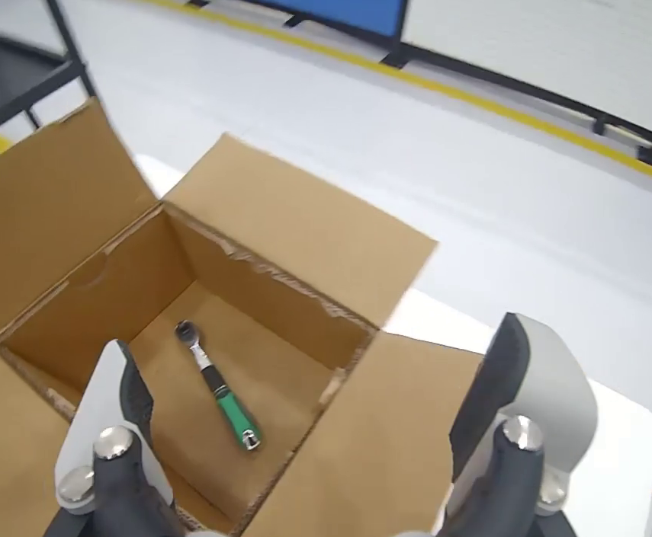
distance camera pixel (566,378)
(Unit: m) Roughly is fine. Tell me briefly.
From the viewpoint of this photo, pixel (566,378) is 0.08 m away.

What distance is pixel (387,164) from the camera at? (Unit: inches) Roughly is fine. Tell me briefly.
In camera coordinates, pixel (387,164) has a depth of 68 in.

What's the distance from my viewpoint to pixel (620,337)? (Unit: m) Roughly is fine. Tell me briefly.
From where the picture was taken, pixel (620,337) is about 1.26 m away.

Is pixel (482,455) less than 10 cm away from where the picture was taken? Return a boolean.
true

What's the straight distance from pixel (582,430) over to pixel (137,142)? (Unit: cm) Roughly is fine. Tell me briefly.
Measured point to point, pixel (582,430) and pixel (137,142) are 199 cm apart.

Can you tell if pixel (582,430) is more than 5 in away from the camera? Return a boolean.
false

